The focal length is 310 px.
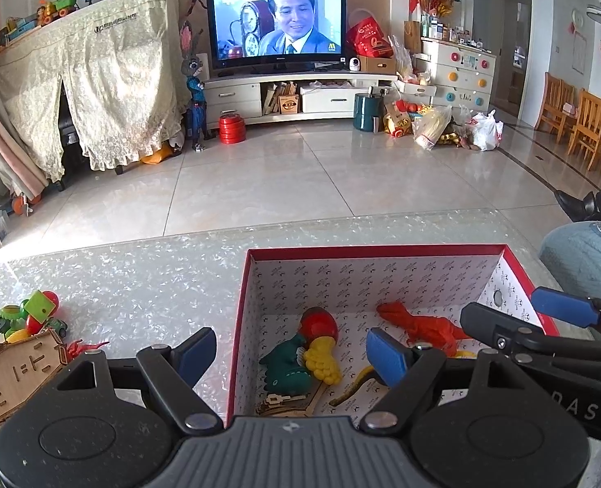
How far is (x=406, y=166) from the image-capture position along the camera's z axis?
155.5 centimetres

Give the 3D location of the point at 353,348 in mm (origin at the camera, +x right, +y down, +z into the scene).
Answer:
(60, 116, 322)

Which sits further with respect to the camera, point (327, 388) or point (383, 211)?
point (383, 211)

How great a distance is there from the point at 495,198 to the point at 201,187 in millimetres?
1500

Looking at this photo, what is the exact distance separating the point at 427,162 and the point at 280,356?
1630mm

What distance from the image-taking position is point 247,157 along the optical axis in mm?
1668

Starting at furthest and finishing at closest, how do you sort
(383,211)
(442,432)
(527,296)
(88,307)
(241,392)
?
1. (383,211)
2. (88,307)
3. (527,296)
4. (241,392)
5. (442,432)

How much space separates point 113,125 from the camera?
4.669ft

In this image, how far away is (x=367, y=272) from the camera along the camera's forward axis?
1.043 feet

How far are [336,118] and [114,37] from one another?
1622 mm

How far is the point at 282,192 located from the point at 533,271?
3.583 ft

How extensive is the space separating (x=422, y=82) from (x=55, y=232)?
2.537 metres

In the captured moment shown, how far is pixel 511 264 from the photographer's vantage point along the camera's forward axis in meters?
0.286

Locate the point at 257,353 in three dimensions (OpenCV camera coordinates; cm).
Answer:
(-4.6, 11.9, 31.4)

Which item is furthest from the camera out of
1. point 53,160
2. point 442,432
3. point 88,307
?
point 53,160

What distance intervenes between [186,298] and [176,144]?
5.381 feet

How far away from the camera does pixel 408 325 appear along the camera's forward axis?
326 millimetres

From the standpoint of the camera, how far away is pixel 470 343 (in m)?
0.295

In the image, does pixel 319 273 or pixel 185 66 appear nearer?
pixel 319 273

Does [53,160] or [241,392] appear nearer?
[241,392]

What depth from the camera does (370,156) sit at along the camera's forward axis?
1.651 m

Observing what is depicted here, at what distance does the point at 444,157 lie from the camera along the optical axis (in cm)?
167.1

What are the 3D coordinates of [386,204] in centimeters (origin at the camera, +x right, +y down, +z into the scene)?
(37.0, -17.0, 126.7)
